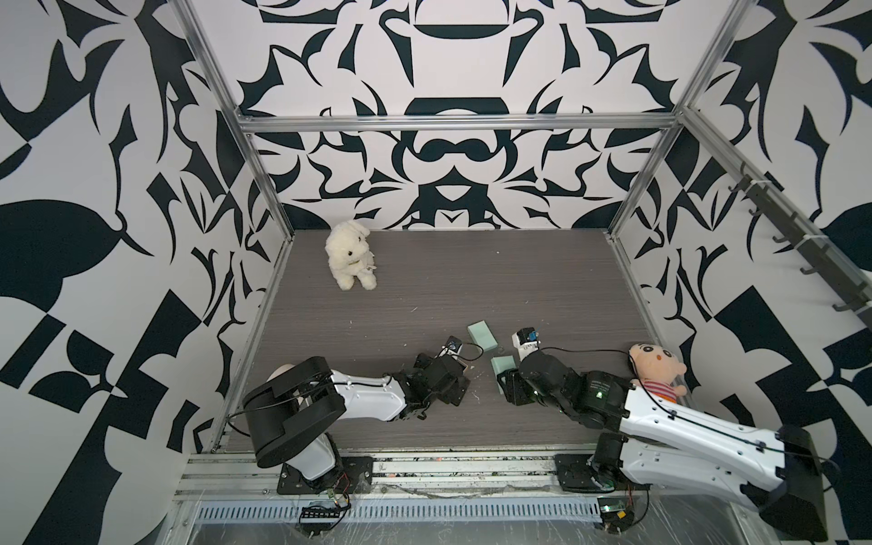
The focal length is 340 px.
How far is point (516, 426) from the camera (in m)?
0.82
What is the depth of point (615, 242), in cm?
126.4
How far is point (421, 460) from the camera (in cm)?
78.6
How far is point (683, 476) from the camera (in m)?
0.55
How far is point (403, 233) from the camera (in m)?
1.25
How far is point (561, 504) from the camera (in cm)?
72.5
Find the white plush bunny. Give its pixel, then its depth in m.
(351, 257), 0.951 m
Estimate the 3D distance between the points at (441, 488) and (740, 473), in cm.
53.4
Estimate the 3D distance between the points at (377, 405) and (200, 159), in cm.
73.6
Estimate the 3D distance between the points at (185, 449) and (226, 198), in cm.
60.8
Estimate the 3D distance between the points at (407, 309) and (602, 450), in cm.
59.7
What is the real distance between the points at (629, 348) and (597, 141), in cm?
59.3
